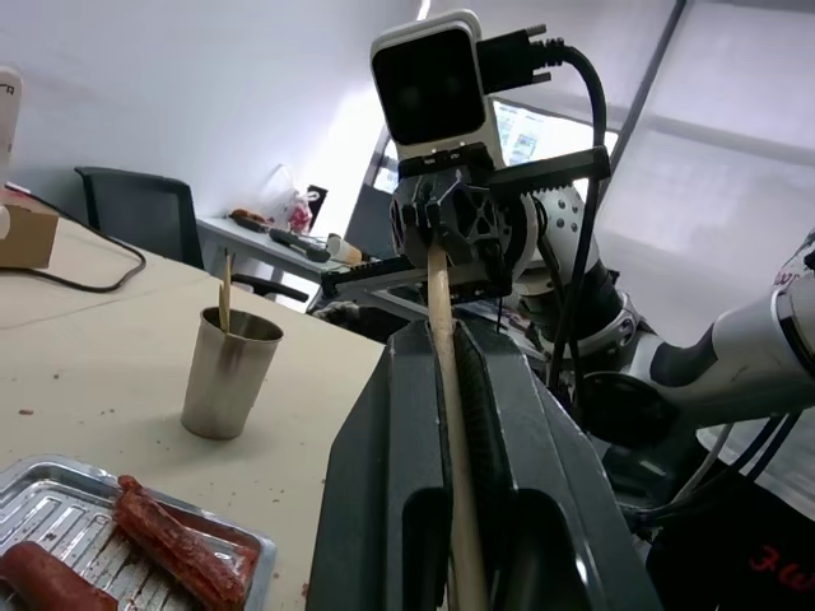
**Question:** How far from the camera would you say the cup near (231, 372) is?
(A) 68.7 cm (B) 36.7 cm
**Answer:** (B)

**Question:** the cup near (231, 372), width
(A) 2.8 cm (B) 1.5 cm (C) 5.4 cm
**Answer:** (C)

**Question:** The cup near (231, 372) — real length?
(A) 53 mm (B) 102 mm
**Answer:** (B)

